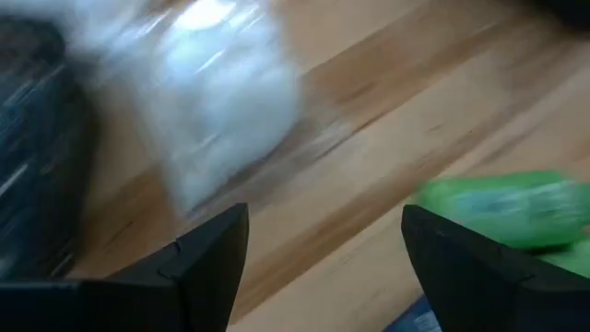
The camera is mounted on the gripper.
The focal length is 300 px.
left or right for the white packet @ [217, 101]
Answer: Looks like left.
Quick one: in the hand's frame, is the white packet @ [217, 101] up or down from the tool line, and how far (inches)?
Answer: Move 1.5 inches up.
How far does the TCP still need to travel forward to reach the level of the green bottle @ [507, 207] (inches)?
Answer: About 1.2 inches along the axis.
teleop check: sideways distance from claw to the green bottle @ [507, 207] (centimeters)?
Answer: Just about 9.1 centimeters to the right.
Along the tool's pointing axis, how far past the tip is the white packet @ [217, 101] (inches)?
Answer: 1.5 inches in the pointing direction.
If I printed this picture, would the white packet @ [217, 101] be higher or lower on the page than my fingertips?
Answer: The white packet @ [217, 101] is higher in the picture.
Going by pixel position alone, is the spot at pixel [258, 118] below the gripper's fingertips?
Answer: No.
